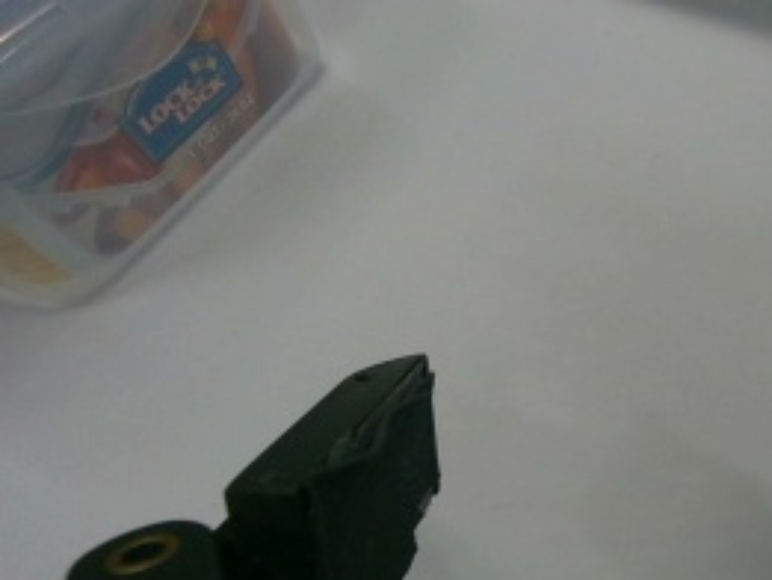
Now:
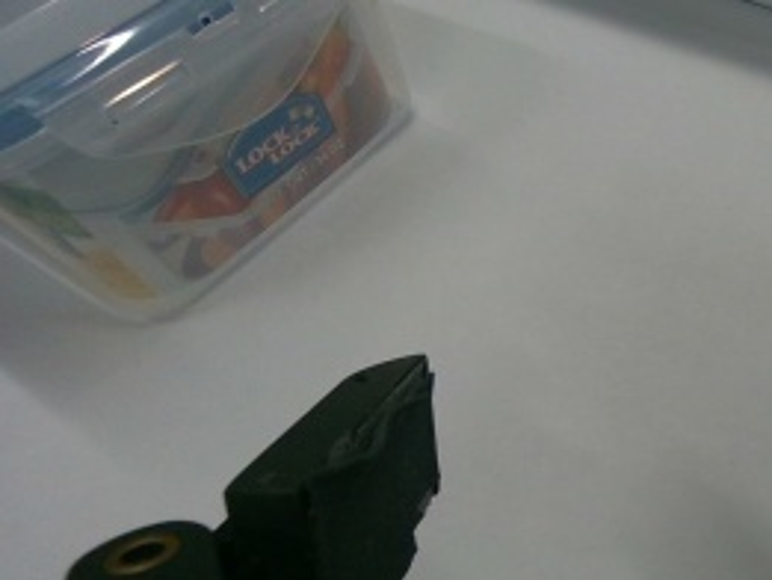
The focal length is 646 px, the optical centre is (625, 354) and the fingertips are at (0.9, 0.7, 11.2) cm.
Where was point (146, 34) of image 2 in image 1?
out of view
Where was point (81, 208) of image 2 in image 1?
out of view
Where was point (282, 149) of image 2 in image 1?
[188, 106]
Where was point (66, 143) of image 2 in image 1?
out of view
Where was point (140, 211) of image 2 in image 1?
[38, 180]
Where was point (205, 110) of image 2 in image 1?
[95, 61]
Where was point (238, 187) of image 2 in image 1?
[145, 150]
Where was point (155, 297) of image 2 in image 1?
[66, 278]
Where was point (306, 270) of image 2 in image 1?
[227, 239]
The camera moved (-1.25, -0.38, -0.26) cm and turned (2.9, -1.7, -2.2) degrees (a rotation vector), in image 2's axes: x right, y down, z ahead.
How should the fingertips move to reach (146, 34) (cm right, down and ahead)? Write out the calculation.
Same point in image 1: out of view, so can't triangulate
Estimated depth ≈ 14.1 cm
Right of the camera ≈ -10.6 cm
Down from the camera ≈ -7.1 cm
Offset = (right, down, depth) − fingertips = (-10.6, -7.1, 14.1) − (0.9, 0.7, 11.2) = (-11.5, -7.8, 2.9) cm
Between the fingers? no
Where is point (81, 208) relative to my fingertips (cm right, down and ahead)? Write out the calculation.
Same point in image 1: out of view, so can't triangulate
Estimated depth ≈ 14.9 cm
Right of the camera ≈ -12.7 cm
Down from the camera ≈ -3.4 cm
Offset = (right, down, depth) − fingertips = (-12.7, -3.4, 14.9) − (0.9, 0.7, 11.2) = (-13.6, -4.1, 3.7) cm
Between the fingers? no
